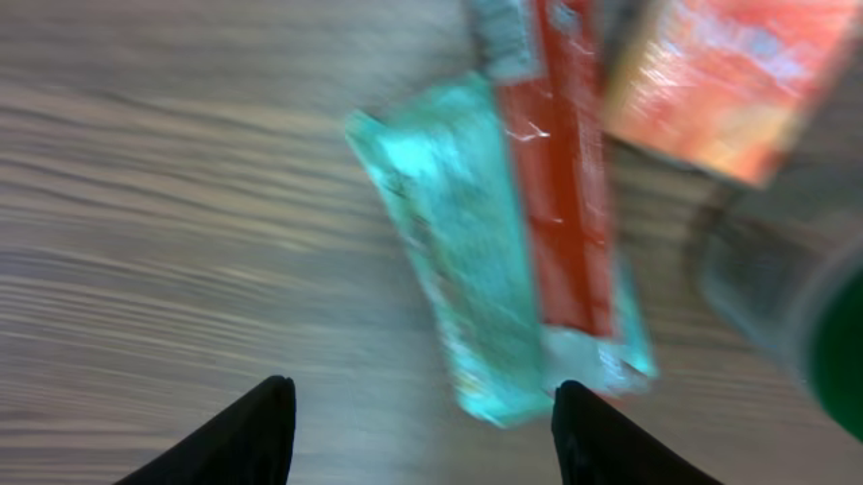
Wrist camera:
Q: What left/right and up/down correction puts the packet seen at 732,61 dead ahead of the jaws? A rough figure will do.
A: 0.09 meters to the right and 0.07 meters up to line up with the packet seen at 732,61.
Q: Does the TCP fall short of the packet seen at 732,61 after 0.11 meters along its heading?
A: no
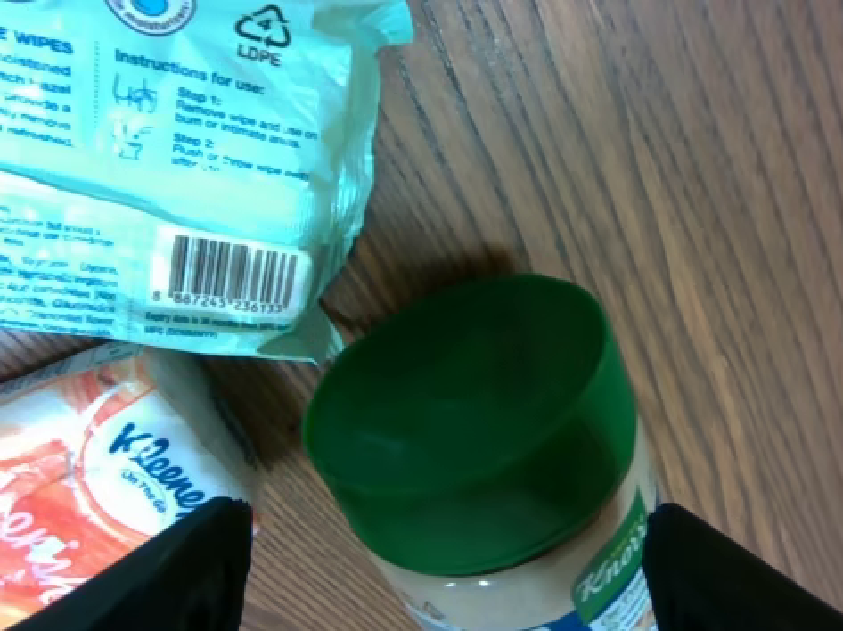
Q: What left/right and up/down correction puts the green lid seen at 469,426 dead ahead of the jaws? A rough figure will do.
A: 0.00 meters to the right and 0.01 meters up to line up with the green lid seen at 469,426.
